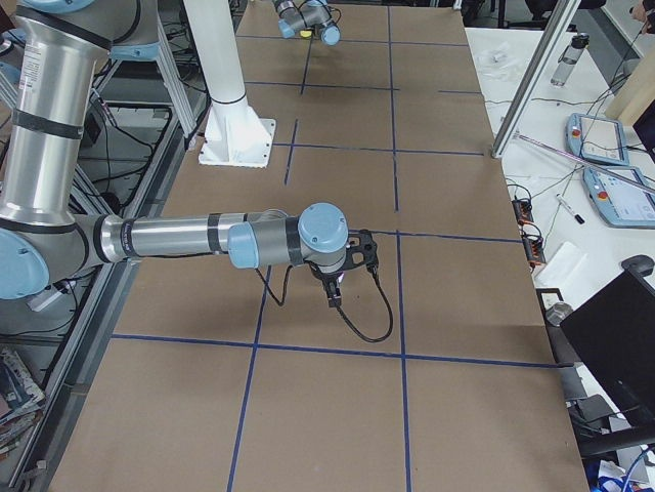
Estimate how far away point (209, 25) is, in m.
1.063
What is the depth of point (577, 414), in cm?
100.2
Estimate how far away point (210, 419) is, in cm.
91.9
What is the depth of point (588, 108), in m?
1.775
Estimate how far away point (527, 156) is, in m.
1.596
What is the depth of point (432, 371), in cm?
98.4
